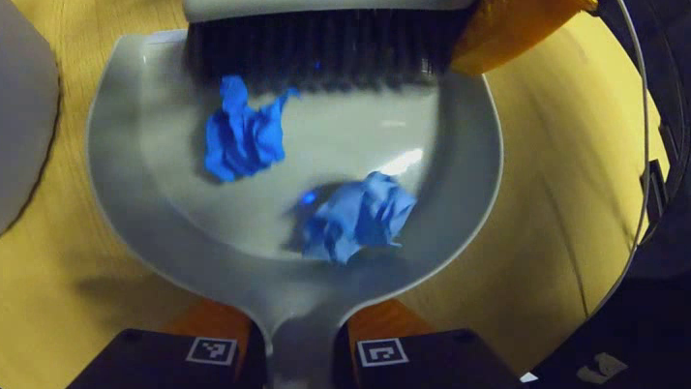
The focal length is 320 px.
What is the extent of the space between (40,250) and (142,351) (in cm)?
13.6

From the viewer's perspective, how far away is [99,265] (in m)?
0.13

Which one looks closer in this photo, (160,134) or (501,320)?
(160,134)

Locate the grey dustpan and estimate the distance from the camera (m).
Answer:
(133, 168), 0.114 m

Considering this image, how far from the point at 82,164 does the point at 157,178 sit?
0.06m

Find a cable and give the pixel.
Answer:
[645, 100]

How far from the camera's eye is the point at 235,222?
132 mm

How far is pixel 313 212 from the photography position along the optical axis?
0.14m

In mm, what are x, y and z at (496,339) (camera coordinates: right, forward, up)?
(115, 185, -121)

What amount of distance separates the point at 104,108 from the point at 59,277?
0.12 m

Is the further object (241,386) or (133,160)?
(133,160)

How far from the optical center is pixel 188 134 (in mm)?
125

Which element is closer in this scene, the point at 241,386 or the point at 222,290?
the point at 241,386

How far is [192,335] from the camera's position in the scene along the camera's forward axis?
8.6 centimetres

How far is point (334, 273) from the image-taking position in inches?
5.05

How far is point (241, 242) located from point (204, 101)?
76 mm

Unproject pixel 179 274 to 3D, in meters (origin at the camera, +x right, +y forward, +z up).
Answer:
(-0.061, 0.102, -0.036)

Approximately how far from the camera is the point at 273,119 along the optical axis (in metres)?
0.12

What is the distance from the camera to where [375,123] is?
0.462ft
